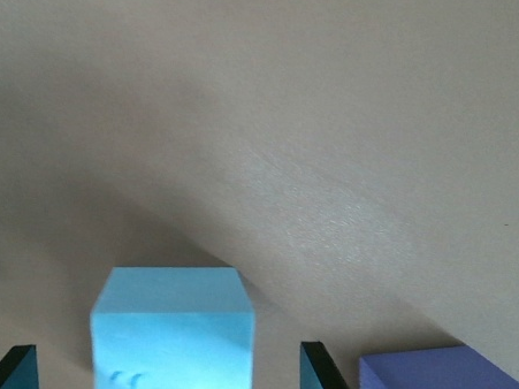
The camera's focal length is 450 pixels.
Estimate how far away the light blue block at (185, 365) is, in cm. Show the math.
Physical size ≈ 5.6 cm
Edge pixels: (94, 365), (251, 365)
Size in the image = 251 - 94 = 157 px
Distance = focal length * physical size / size in the image = 450 * 5.6 / 157 = 16.1 cm
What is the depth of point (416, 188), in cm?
21.5
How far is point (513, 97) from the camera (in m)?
0.21
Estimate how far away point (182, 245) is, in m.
0.21
